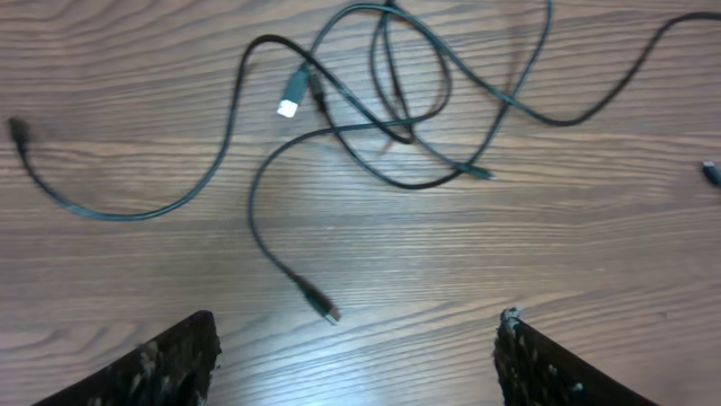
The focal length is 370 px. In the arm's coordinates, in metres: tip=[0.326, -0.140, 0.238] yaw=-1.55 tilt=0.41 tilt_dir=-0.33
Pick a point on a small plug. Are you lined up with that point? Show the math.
Small plug: at (296, 88)
Going straight down, the gripper lands at: (320, 220)
Error right in the picture ≈ -0.022 m
Error up in the picture ≈ 0.116 m
Picture right, in the arm's axes = (cos(yaw), sin(yaw)) = (cos(-1.55), sin(-1.55)) = (0.021, -1.000)
Picture up, in the arm's axes = (-sin(yaw), cos(yaw)) = (1.000, 0.021)
Move = error right × picture right + error up × picture up = -0.022 × (0.021, -1.000) + 0.116 × (1.000, 0.021) = (0.116, 0.024) m
New position = tip + move = (0.326, -0.140) + (0.116, 0.024) = (0.442, -0.116) m
Length of the move = √(0.116² + 0.024²) = 0.118 m
Lined up (within 0.02 m)? 0.118 ≥ 0.02, so no
